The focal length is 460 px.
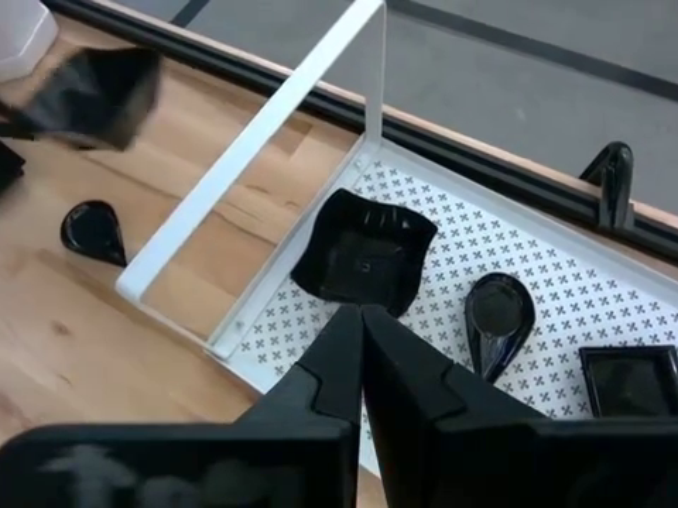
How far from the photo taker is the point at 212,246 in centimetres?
38.7

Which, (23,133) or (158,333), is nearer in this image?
(23,133)

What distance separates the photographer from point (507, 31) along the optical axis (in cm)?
161.8

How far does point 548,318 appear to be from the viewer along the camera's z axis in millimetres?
347

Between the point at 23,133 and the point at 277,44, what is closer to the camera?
the point at 23,133

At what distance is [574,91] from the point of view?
1.500m

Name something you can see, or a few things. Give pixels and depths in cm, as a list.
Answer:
- square dish (362, 254): 36.9 cm

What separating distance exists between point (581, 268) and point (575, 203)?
0.052 m

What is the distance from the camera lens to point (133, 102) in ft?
0.992

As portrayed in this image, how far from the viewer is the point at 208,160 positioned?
0.423 metres

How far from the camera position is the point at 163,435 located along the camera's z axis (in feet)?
0.114

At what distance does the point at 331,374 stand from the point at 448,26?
181.7cm

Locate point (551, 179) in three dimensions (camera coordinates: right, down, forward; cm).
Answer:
(17.3, -6.0, 37.9)

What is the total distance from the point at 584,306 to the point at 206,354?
0.941ft

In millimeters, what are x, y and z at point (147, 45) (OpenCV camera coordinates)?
(-205, -222, 482)

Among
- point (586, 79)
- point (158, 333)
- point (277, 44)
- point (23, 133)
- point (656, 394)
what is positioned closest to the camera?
point (23, 133)

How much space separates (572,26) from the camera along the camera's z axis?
161.6 centimetres

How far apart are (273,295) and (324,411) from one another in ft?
1.013
